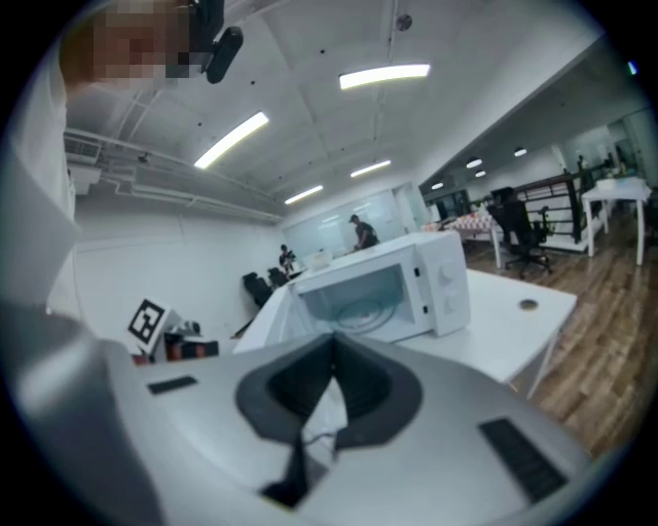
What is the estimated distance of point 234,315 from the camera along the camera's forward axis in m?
2.903

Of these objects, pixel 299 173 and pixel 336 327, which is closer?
pixel 336 327

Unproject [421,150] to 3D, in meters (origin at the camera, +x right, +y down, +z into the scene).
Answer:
(2.682, -3.251, 3.769)

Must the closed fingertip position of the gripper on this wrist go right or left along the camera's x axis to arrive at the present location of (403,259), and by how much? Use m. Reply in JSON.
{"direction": "right", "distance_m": 0.173}

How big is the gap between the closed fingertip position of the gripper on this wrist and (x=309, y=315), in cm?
38.6

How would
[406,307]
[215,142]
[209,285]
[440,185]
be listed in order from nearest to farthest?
1. [406,307]
2. [215,142]
3. [209,285]
4. [440,185]

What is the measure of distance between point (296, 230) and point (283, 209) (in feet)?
3.378

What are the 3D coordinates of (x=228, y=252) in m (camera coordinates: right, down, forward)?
(-2.498, -0.124, 3.314)

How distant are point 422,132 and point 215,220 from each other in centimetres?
590.6

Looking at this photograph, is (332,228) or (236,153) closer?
(236,153)

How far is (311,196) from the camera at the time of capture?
5474 millimetres

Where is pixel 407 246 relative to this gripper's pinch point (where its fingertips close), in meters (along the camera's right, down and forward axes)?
(0.181, -0.079, 0.230)

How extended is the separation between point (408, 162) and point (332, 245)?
162.26 inches

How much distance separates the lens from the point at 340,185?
17.307 ft

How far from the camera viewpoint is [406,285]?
0.355 m

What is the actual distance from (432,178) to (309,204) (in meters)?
4.297

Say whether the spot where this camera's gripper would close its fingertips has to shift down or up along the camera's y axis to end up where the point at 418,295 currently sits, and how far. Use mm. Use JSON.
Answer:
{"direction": "down", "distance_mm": 41}

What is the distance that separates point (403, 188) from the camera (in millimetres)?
5054

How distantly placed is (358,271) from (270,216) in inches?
204.88

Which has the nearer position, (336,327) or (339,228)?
(336,327)

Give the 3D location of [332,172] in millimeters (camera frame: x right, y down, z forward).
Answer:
(-2, -3015, 5056)

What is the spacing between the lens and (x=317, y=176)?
5.010 m

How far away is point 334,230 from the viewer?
17.963 ft

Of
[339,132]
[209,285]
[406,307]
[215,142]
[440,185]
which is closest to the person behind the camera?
[406,307]

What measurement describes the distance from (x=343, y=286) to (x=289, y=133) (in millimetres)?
3862

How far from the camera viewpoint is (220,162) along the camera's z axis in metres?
2.840

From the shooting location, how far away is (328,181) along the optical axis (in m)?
5.311
